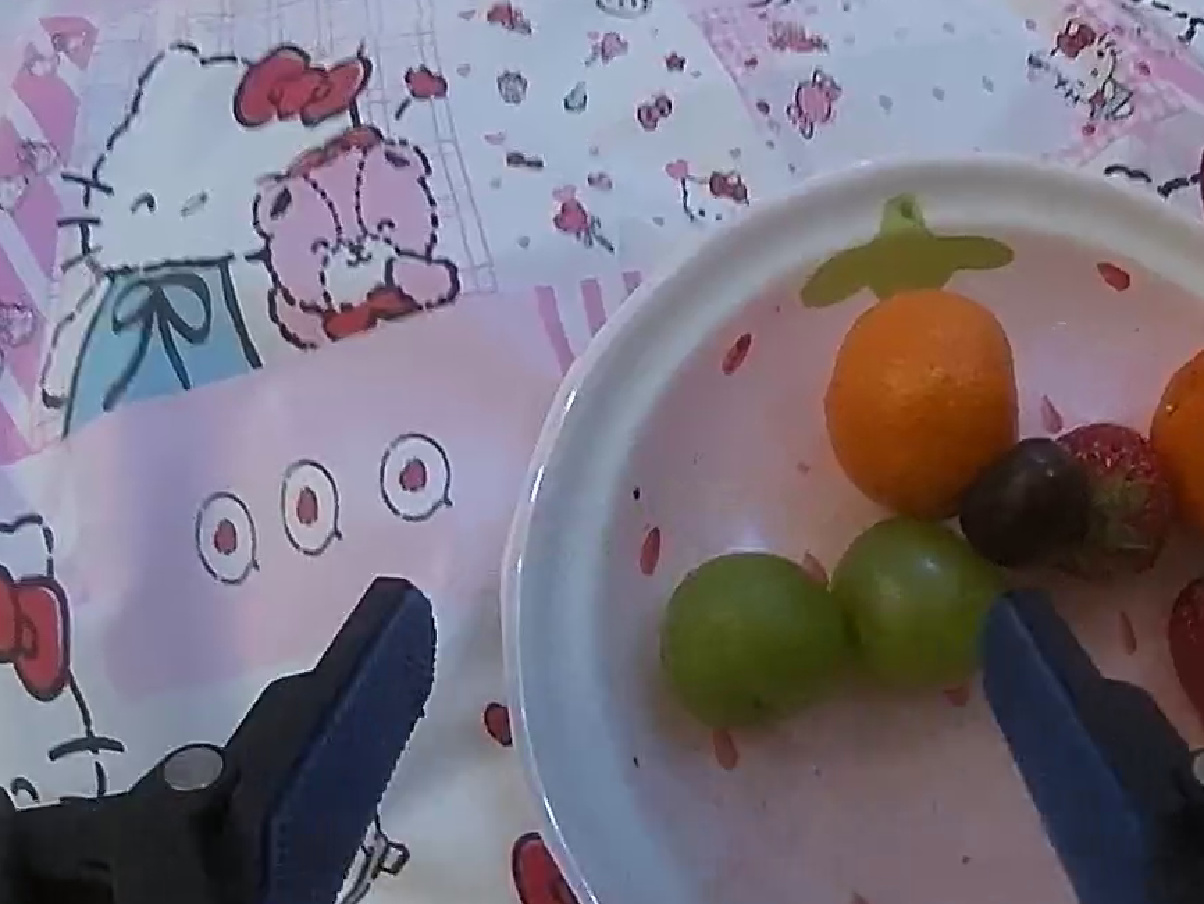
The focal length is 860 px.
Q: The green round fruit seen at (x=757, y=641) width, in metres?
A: My estimate is 0.031 metres.
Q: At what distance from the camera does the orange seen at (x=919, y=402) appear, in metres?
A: Looks like 0.147 metres.
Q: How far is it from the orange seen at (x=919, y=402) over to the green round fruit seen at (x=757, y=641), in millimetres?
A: I'd say 50 millimetres.
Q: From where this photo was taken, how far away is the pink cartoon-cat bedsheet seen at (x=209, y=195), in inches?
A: Approximately 7.4 inches.
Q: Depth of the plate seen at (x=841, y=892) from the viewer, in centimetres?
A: About 13.5 centimetres.
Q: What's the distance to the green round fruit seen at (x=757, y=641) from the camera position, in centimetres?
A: Maybe 13.6 centimetres.
